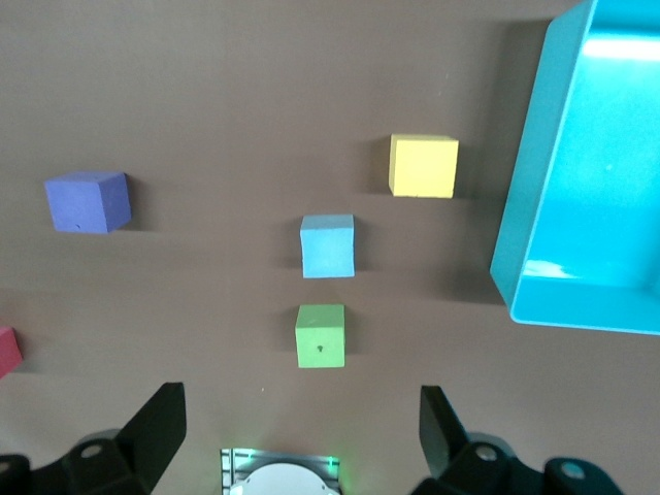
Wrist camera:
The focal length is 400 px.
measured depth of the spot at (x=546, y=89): 40.4 cm.
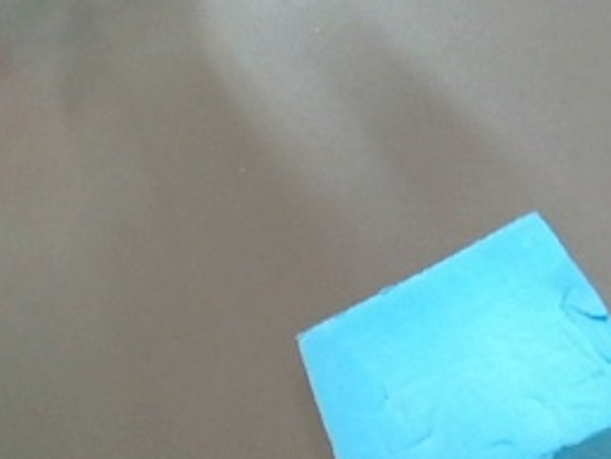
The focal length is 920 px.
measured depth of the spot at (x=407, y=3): 40.7 cm.
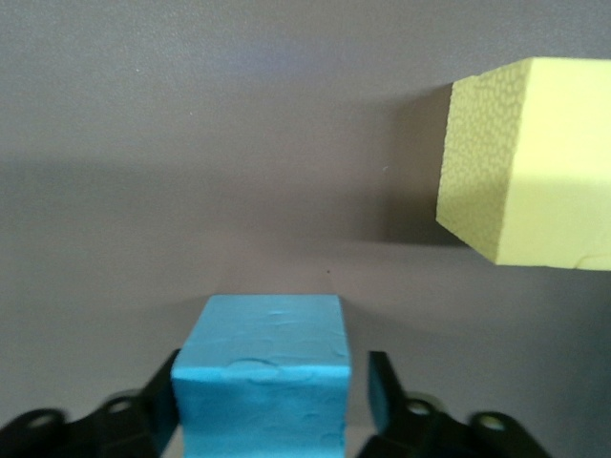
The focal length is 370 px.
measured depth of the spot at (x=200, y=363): 12.8 cm.
